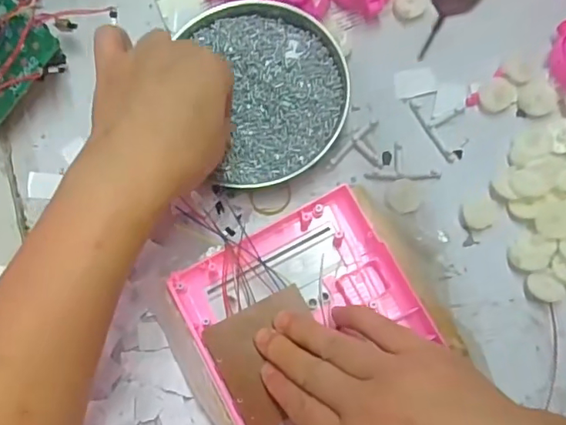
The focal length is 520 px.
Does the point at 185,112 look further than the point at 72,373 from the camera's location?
Yes

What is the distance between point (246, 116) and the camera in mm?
396

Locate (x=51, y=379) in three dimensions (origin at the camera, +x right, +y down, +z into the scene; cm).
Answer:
(-10.8, 7.8, 22.5)

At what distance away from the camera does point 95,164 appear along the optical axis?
26.4cm

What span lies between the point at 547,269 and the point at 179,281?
0.794ft

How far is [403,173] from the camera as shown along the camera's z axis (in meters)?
0.40

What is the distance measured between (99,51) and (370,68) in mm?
199

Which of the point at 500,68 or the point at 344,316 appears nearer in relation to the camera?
the point at 344,316

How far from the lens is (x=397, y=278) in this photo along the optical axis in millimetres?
336

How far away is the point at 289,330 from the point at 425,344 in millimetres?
77

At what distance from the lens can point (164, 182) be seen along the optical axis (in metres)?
0.27

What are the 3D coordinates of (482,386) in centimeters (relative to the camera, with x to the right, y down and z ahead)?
(9.2, 8.3, 25.4)

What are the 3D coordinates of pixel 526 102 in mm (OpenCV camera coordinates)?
(165, -72, 410)

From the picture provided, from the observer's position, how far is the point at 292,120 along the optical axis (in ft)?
1.27

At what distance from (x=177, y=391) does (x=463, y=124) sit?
0.28 meters

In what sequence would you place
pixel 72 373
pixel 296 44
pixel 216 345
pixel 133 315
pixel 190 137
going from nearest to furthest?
pixel 72 373, pixel 190 137, pixel 216 345, pixel 133 315, pixel 296 44

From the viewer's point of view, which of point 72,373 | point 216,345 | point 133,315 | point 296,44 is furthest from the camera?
point 296,44

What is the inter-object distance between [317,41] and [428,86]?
3.39 inches

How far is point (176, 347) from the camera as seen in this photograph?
34.0 centimetres

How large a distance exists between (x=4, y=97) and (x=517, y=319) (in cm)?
39.2

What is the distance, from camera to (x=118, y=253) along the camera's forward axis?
0.25 m

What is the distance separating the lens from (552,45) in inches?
16.47

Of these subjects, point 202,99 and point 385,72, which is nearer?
point 202,99
